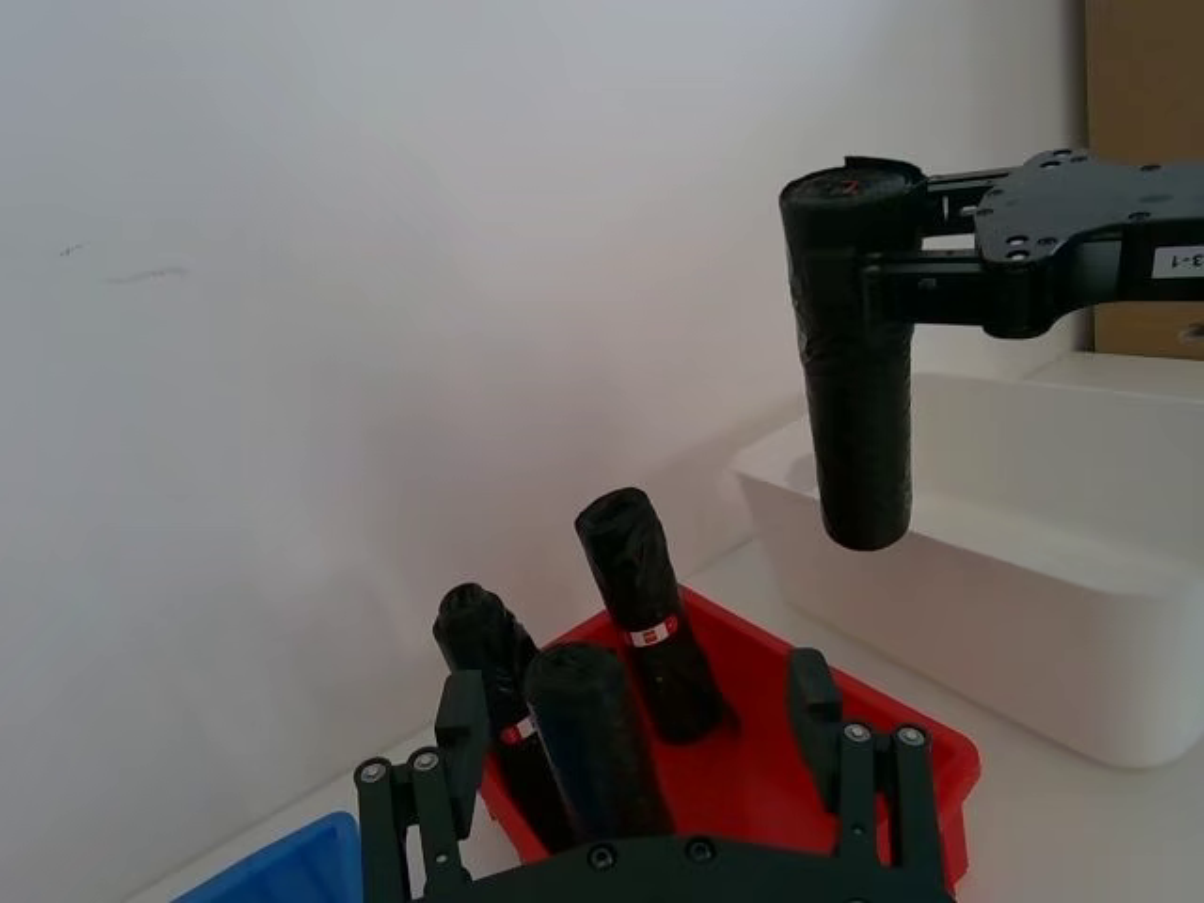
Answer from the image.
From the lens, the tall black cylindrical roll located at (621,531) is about 389 millimeters away.
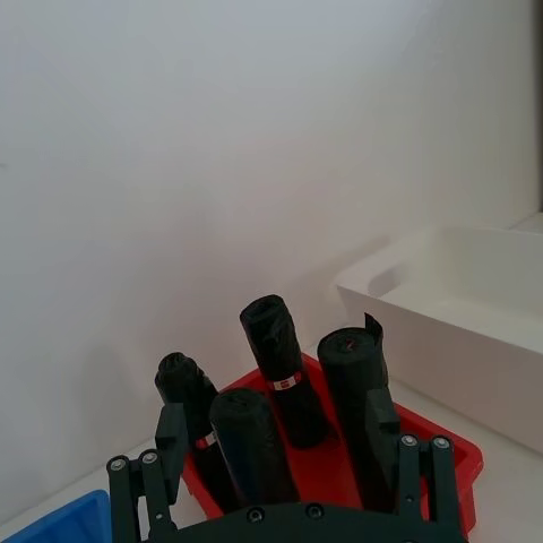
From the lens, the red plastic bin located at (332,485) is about 402 millimeters away.
